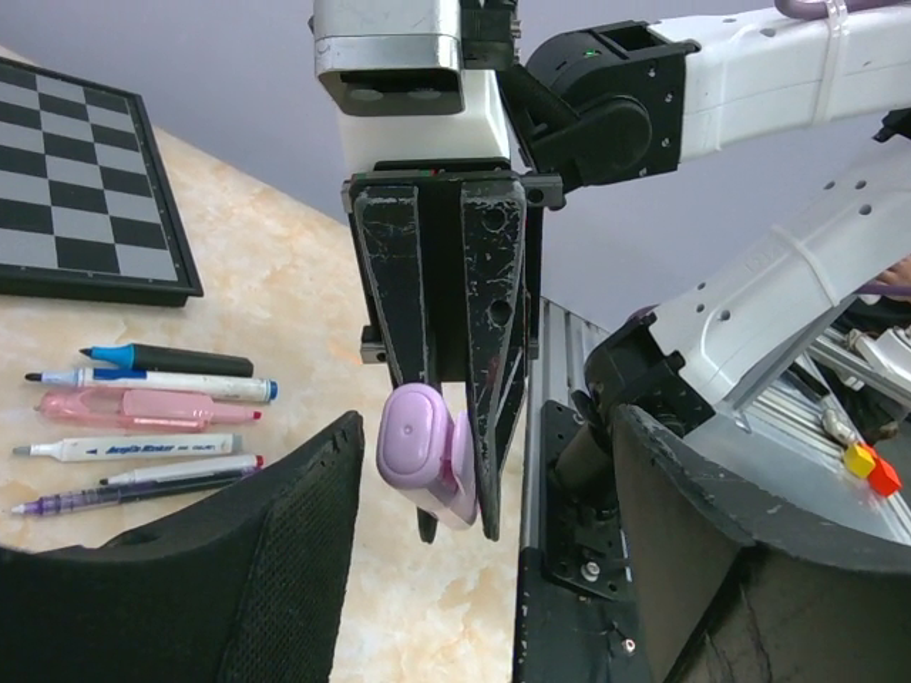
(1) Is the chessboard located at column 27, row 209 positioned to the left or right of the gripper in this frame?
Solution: Left
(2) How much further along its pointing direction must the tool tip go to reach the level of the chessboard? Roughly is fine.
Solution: About 0.26 m
